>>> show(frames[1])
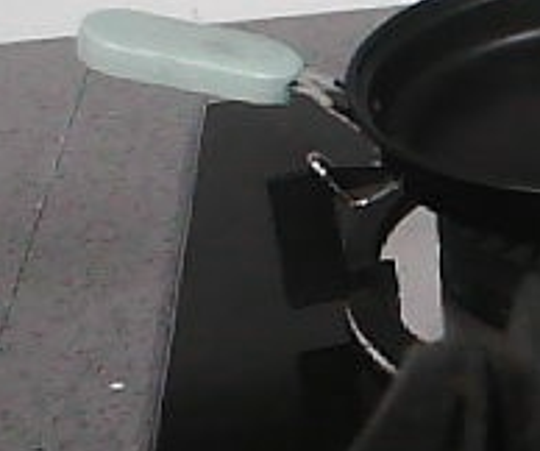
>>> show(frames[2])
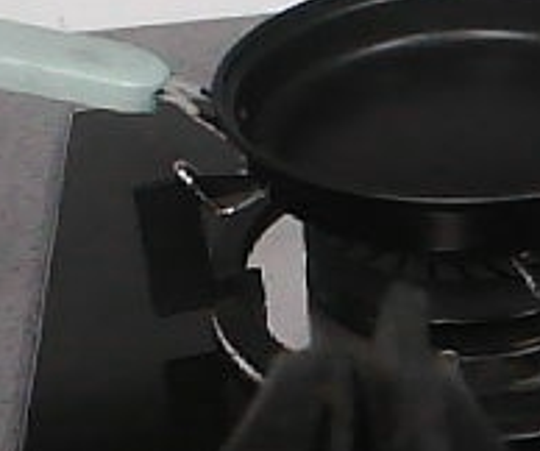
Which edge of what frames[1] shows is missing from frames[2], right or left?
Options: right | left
left
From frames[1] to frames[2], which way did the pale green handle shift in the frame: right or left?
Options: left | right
left
